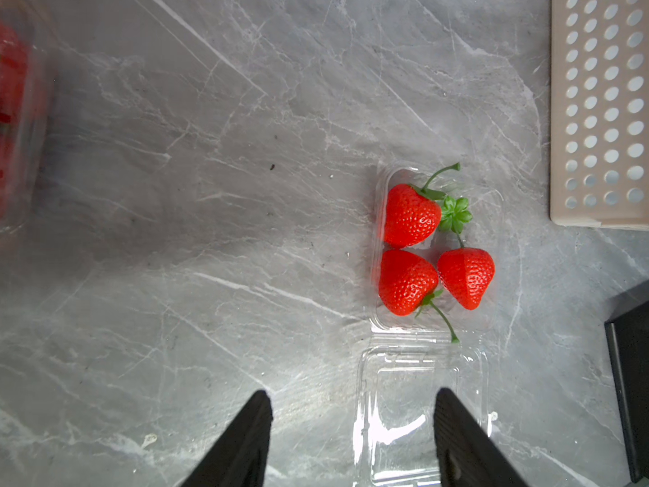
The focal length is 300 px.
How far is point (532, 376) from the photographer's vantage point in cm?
25.1

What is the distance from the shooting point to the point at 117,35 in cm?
18.2

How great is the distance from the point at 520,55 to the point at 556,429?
1.039 ft

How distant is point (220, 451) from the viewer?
7.1 cm

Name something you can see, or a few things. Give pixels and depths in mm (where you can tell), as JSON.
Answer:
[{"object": "grey marble tabletop", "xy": [213, 202], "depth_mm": 194}, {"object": "clear plastic clamshell container", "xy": [482, 202]}, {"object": "white perforated basket", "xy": [601, 94], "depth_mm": 210}]

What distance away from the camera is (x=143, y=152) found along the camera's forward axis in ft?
0.608

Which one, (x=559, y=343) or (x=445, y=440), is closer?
(x=445, y=440)

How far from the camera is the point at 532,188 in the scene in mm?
251

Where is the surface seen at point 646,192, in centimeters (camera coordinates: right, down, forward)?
(21.9, -3.3, 18.1)

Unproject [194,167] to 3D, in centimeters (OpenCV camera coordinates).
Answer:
(-7.7, -4.3, 19.1)

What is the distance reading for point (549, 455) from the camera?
0.838ft

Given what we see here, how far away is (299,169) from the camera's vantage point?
0.673 ft

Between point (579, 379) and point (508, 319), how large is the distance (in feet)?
0.341

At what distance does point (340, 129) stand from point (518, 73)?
0.580 ft

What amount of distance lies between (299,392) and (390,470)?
0.092 metres

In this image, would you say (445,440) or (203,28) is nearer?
(445,440)

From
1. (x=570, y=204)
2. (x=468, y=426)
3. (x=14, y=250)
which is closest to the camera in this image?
(x=468, y=426)

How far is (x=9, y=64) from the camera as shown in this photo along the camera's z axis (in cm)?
14.1
